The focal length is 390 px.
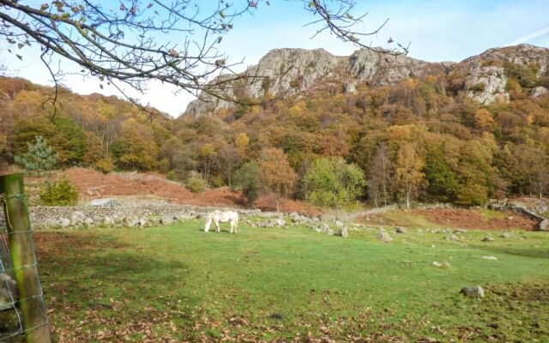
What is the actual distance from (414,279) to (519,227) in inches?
1294

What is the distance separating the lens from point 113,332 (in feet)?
19.0

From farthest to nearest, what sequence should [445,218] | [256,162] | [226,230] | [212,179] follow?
[212,179] > [256,162] > [445,218] > [226,230]

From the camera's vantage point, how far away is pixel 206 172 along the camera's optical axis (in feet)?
238

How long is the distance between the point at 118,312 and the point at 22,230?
392cm

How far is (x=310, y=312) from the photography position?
23.6 ft

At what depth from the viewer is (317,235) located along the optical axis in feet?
64.7

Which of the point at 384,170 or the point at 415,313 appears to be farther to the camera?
the point at 384,170

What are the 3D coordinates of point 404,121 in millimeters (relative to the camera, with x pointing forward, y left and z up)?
(76375, -25494, 9844)

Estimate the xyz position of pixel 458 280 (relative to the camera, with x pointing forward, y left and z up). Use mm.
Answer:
(9812, -4638, -2757)

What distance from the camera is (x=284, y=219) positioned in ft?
88.9

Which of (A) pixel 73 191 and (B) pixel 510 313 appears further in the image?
(A) pixel 73 191

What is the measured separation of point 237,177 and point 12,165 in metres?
33.7

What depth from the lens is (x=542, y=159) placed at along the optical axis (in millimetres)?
53844

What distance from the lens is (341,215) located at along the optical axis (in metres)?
41.0

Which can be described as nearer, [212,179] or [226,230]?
[226,230]

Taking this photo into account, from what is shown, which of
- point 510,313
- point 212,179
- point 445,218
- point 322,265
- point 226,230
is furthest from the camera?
point 212,179

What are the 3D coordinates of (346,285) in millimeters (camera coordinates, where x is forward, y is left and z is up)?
(9320, -1715, -2721)

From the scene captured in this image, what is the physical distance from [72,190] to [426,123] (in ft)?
207

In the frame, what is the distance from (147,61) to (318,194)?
34.1 m

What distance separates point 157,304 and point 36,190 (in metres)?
40.1

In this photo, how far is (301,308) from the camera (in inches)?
293

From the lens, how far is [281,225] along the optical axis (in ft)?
75.9
